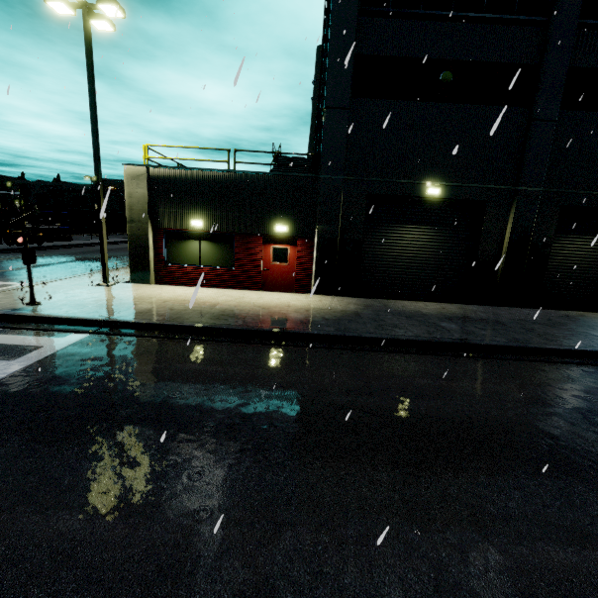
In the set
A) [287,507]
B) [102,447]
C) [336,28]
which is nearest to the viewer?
[287,507]

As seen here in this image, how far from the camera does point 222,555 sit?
301 cm

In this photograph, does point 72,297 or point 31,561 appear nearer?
point 31,561

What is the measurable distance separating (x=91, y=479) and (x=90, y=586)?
133 centimetres

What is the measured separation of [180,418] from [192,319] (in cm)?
465

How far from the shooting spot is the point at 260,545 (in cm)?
313

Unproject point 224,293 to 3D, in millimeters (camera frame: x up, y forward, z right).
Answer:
(224, 13057, -3077)

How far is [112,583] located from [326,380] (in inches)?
178

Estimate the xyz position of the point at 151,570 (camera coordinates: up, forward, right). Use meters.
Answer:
(-2.44, 2.85, -1.32)

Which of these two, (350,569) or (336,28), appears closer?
(350,569)

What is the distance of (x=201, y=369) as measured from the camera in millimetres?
6776

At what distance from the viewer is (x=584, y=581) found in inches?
117

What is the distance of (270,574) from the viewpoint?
2.87 meters

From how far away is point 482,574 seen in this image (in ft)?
9.76

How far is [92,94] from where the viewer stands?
11.6 metres

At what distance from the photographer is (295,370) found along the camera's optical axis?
23.0 ft

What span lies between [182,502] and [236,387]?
2.63 meters

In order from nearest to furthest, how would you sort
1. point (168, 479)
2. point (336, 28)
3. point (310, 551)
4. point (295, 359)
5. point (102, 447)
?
point (310, 551)
point (168, 479)
point (102, 447)
point (295, 359)
point (336, 28)

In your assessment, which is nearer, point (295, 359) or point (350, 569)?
point (350, 569)

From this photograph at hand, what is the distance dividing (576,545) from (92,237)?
5556 cm

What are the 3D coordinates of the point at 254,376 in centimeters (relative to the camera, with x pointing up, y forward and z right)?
(-162, 661, -92)

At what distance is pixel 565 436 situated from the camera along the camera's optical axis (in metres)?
5.20

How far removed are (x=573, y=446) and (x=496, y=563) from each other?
305cm
